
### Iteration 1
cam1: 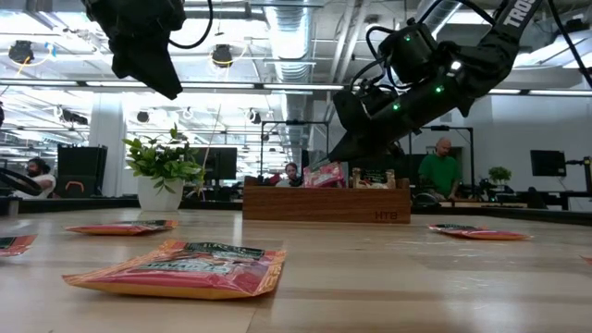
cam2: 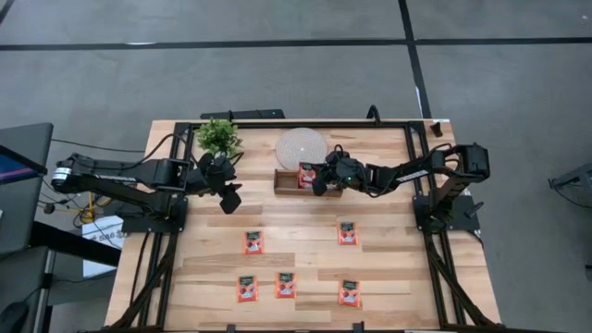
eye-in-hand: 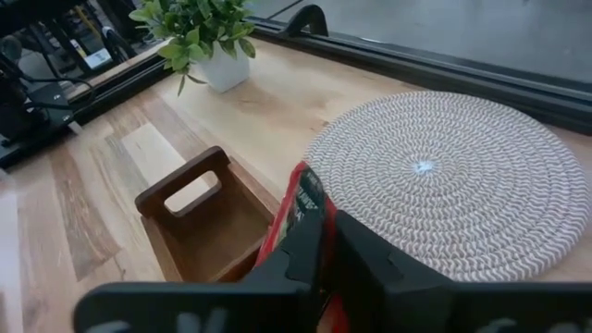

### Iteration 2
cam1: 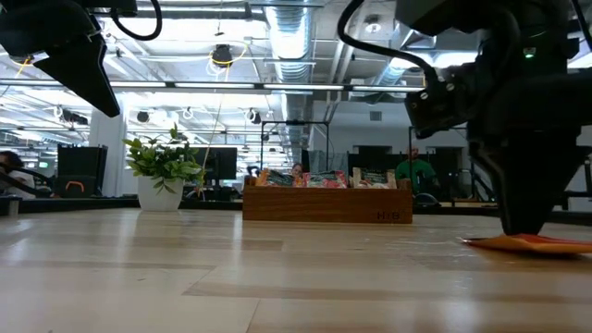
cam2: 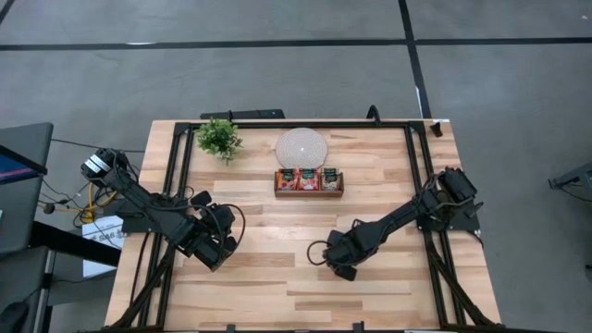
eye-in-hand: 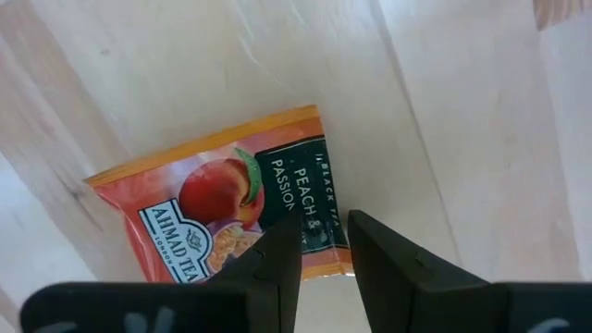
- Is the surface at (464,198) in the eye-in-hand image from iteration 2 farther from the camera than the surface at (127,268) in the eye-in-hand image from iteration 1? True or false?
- False.
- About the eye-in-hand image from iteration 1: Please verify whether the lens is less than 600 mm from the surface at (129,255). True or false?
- True.
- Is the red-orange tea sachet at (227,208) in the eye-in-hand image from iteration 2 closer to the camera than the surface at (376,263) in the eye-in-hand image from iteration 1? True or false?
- False.
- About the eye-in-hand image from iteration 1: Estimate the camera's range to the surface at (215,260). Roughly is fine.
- Roughly 221 mm.
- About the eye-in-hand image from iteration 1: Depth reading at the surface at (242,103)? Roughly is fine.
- Roughly 378 mm.
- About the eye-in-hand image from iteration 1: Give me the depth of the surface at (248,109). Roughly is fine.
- Roughly 364 mm.
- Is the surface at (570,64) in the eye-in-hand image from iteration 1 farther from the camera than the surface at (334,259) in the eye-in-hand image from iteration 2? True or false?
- True.
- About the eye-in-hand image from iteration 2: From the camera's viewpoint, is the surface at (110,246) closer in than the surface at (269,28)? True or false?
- False.
